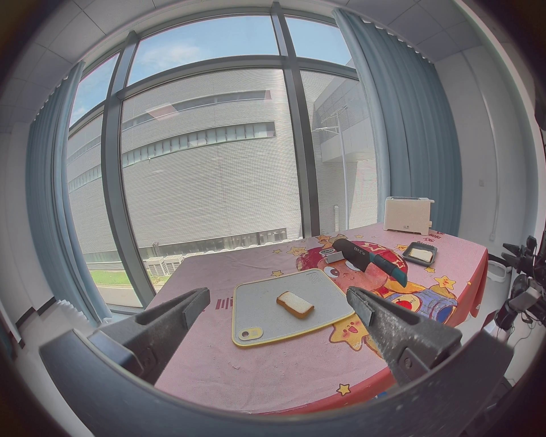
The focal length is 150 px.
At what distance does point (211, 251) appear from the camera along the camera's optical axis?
105.9 cm

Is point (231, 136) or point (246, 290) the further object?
point (231, 136)

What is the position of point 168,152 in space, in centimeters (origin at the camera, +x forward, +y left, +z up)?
(86.7, 73.9, 47.0)

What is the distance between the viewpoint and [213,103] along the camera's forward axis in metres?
0.837

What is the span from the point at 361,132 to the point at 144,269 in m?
2.170

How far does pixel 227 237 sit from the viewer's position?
105.8cm

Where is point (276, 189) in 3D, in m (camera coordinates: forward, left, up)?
(1.029, -0.027, 0.205)

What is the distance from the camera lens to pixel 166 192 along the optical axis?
927 mm

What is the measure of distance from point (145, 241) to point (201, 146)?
891 millimetres

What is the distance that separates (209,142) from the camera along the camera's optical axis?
2.932ft

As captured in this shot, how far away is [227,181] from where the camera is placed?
97.1 centimetres

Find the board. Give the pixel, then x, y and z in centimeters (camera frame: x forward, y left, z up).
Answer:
(267, 319), at (27.1, 1.1, -20.7)

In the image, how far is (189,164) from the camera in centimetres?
90.6

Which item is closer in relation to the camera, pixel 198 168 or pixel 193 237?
pixel 198 168

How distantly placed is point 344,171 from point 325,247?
0.721 metres

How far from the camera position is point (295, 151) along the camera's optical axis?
98.1cm

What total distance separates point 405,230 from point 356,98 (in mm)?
1100
